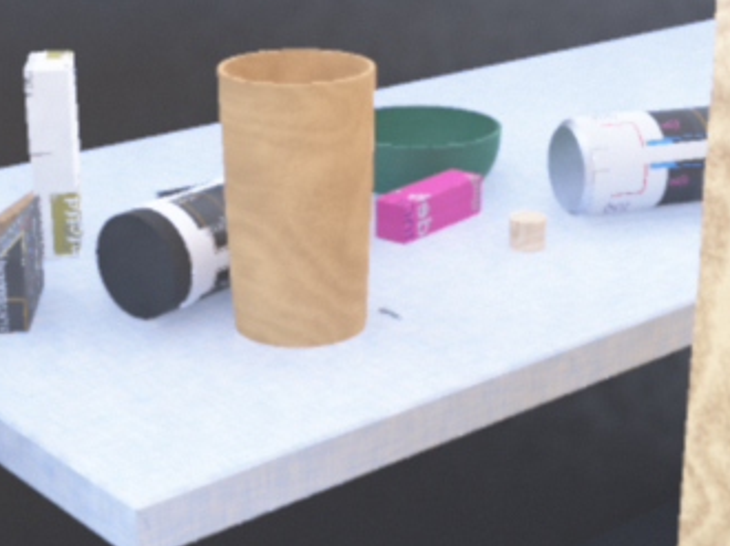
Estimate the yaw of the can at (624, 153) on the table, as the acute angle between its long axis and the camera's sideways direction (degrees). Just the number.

19

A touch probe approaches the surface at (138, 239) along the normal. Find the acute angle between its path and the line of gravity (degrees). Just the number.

90

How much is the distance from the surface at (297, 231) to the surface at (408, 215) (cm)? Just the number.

19.3

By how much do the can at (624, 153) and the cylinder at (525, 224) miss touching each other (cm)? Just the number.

4.6

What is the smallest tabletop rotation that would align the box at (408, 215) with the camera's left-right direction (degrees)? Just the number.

51

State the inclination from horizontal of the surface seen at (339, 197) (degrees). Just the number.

88

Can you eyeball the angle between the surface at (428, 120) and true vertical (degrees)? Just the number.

7

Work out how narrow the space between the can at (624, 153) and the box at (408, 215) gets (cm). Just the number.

5.3

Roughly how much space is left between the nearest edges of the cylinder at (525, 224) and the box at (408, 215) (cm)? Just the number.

5.1

